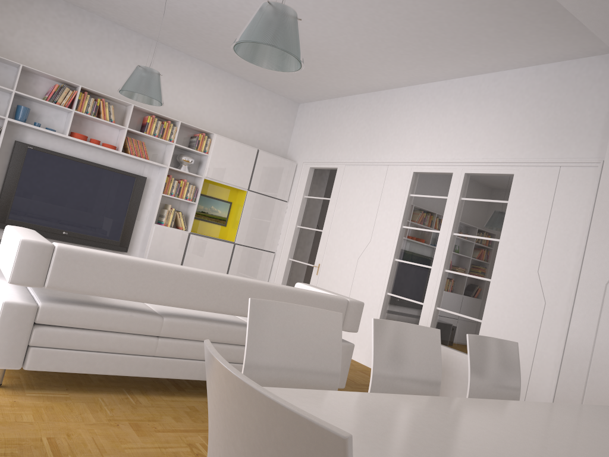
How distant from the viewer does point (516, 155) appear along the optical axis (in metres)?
5.24

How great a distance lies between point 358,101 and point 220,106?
2104 mm

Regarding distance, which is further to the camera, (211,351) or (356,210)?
(356,210)

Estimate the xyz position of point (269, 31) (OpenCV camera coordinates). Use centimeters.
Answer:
(-21, -108, 306)

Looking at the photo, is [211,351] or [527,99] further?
[527,99]

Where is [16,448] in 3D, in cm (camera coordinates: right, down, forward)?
(-127, 103, 234)

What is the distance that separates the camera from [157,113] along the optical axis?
7.11 m

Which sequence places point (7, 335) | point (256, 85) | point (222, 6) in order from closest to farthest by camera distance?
point (7, 335) → point (222, 6) → point (256, 85)

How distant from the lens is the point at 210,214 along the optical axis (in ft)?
26.2

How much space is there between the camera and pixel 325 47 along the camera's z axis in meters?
6.14

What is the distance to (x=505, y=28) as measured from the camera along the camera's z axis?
472cm

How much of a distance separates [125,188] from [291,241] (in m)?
2.52

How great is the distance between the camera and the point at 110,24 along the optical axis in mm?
7031

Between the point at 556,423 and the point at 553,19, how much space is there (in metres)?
3.53

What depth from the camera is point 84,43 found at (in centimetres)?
687

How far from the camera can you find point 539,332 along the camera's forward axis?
15.3 ft

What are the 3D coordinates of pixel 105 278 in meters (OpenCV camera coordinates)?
(-1.20, 0.37, 3.18)

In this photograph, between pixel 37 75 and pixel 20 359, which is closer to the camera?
pixel 20 359

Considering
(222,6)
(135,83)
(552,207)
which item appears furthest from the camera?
(222,6)

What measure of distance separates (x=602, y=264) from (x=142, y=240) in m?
5.63

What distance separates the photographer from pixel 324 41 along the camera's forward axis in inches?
235

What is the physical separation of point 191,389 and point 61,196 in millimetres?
4022

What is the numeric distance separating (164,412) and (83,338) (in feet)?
2.16
